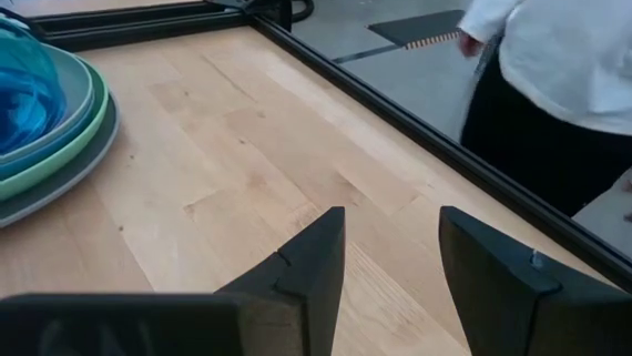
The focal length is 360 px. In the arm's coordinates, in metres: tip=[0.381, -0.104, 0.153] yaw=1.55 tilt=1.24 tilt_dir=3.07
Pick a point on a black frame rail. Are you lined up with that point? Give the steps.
Black frame rail: pixel (363, 87)
Where the gripper would land, going straight down: below the image
Error right in the image ≈ 0.019 m
Error up in the image ≈ 0.350 m
Image right, in the arm's axes = (cos(yaw), sin(yaw)) = (cos(1.55), sin(1.55)) = (0.021, 1.000)
Image up, in the arm's axes = (-sin(yaw), cos(yaw)) = (-1.000, 0.021)
Move = error right × image right + error up × image up = 0.019 × (0.021, 1.000) + 0.350 × (-1.000, 0.021) = (-0.350, 0.026) m
Goal = tip + move = (0.381, -0.104) + (-0.350, 0.026) = (0.031, -0.078) m
Distance to move = √((-0.350)² + 0.026²) = 0.351 m
Lined up (within 0.02 m)? 0.351 ≥ 0.02, so no
